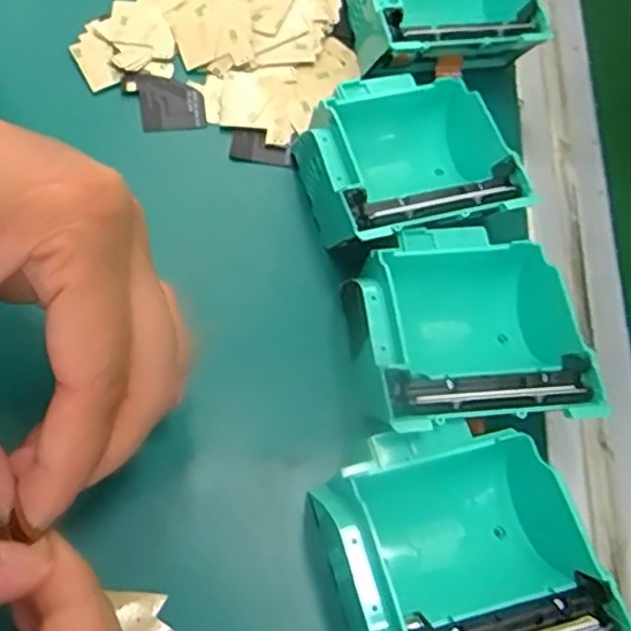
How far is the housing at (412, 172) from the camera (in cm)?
28.3
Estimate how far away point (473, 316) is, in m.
0.234
